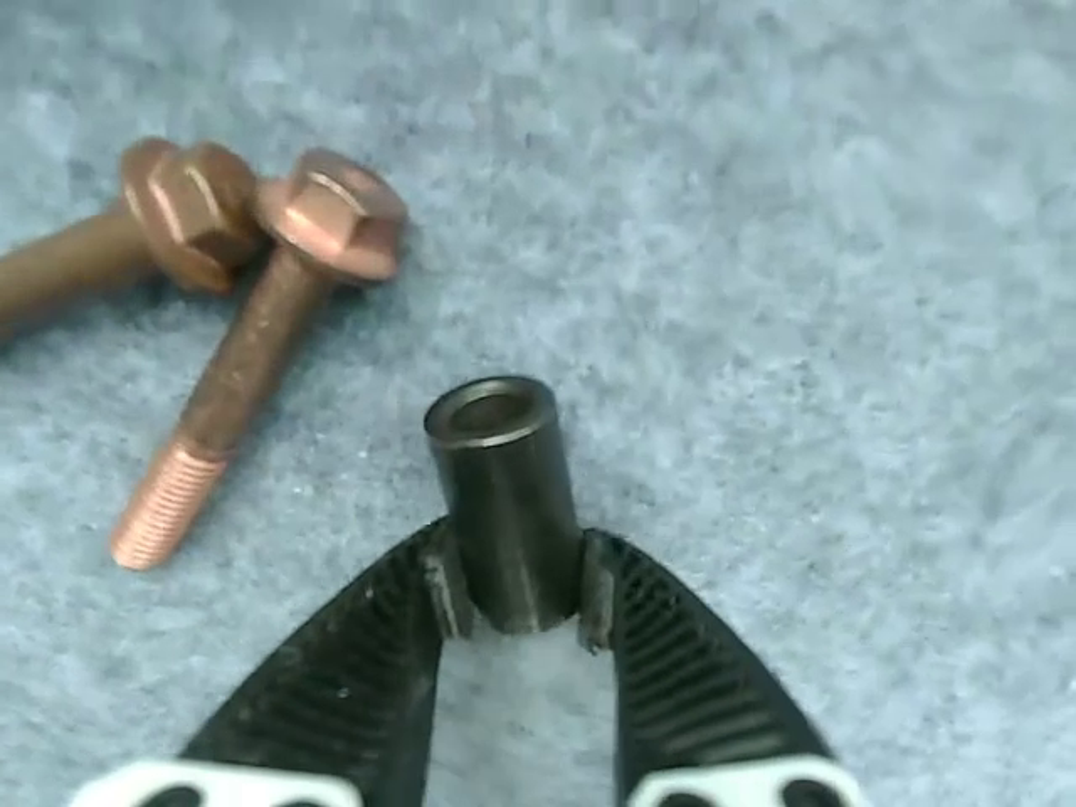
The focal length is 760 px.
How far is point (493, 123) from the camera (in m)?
0.101
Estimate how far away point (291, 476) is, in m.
0.121
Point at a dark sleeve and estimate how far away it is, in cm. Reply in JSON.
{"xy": [501, 479], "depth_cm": 10.0}
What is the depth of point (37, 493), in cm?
12.3
